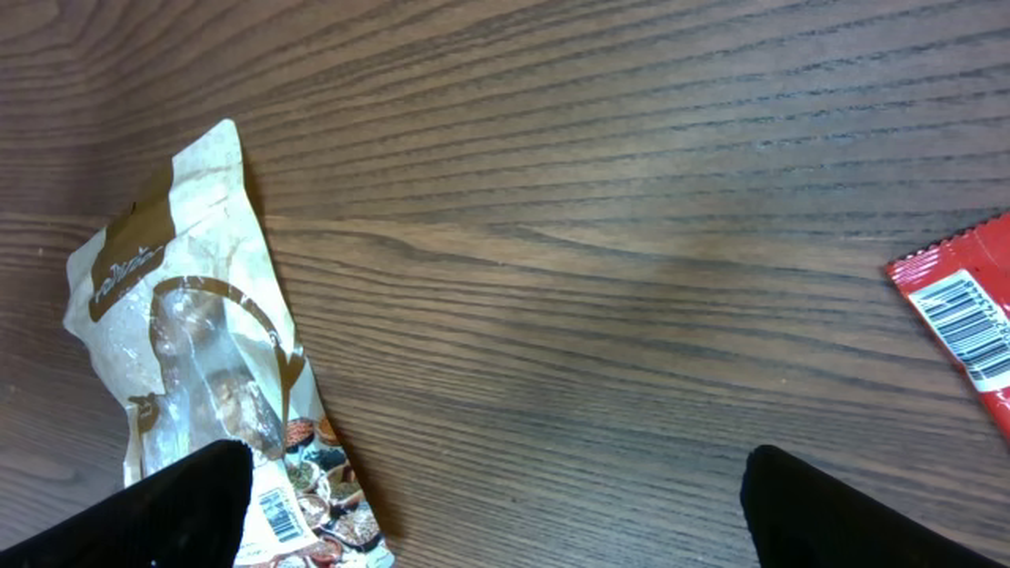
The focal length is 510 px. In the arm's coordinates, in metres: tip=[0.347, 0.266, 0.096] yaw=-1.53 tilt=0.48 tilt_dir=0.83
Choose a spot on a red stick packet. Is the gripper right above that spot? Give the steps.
Red stick packet: at (952, 278)
Spot straight below the gripper: (598, 349)
Offset right in the image ≈ 0.103 m
Offset up in the image ≈ 0.031 m
Image right, in the arm's axes = (cos(yaw), sin(yaw)) = (cos(-1.53), sin(-1.53)) = (0.041, -0.999)
Image up, in the arm's axes = (-sin(yaw), cos(yaw)) = (0.999, 0.041)
Move = offset right × image right + offset up × image up = 0.103 × (0.041, -0.999) + 0.031 × (0.999, 0.041) = (0.035, -0.102) m
Goal = tip + move = (0.347, 0.266) + (0.035, -0.102) = (0.382, 0.164) m
Distance to move = √(0.035² + (-0.102)²) = 0.108 m
Lined up (within 0.02 m)? 0.108 ≥ 0.02, so no
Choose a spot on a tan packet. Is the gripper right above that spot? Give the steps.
Tan packet: at (177, 316)
Spot straight below the gripper: (598, 349)
Offset right in the image ≈ -0.193 m
Offset up in the image ≈ 0.004 m
Image right, in the arm's axes = (cos(yaw), sin(yaw)) = (cos(-1.53), sin(-1.53)) = (0.041, -0.999)
Image up, in the arm's axes = (-sin(yaw), cos(yaw)) = (0.999, 0.041)
Move = offset right × image right + offset up × image up = -0.193 × (0.041, -0.999) + 0.004 × (0.999, 0.041) = (-0.004, 0.193) m
Goal = tip + move = (0.347, 0.266) + (-0.004, 0.193) = (0.343, 0.459) m
Distance to move = √((-0.004)² + 0.193²) = 0.193 m
Lined up (within 0.02 m)? 0.193 ≥ 0.02, so no
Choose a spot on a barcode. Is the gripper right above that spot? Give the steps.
Barcode: at (966, 317)
Spot straight below the gripper: (598, 349)
Offset right in the image ≈ 0.108 m
Offset up in the image ≈ 0.020 m
Image right, in the arm's axes = (cos(yaw), sin(yaw)) = (cos(-1.53), sin(-1.53)) = (0.041, -0.999)
Image up, in the arm's axes = (-sin(yaw), cos(yaw)) = (0.999, 0.041)
Move = offset right × image right + offset up × image up = 0.108 × (0.041, -0.999) + 0.020 × (0.999, 0.041) = (0.024, -0.107) m
Goal = tip + move = (0.347, 0.266) + (0.024, -0.107) = (0.371, 0.159) m
Distance to move = √(0.024² + (-0.107)²) = 0.110 m
Lined up (within 0.02 m)? 0.110 ≥ 0.02, so no
